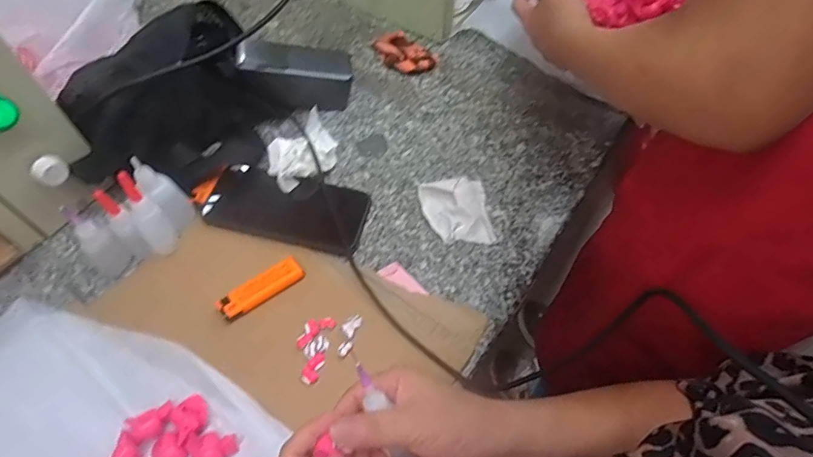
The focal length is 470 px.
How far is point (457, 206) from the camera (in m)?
0.484
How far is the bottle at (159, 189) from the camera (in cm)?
44.2
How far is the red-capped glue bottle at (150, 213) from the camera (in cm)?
42.7
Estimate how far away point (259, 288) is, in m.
0.424
